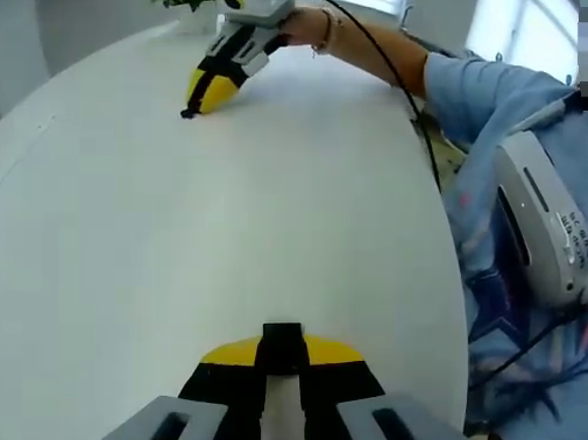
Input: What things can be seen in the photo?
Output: A white table, two black and yellow grippers, a person's arm in a blue sleeve, a black cable, a white device and a bit of green plant.
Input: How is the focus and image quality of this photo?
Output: Somewhat blurry and soft
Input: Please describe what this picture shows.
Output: A gripper's black and yellow jaws point over a white table while a person in blue clothing holds a second, similar gripper near the far side.
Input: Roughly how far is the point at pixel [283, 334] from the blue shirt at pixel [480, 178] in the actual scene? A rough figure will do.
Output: 24 cm
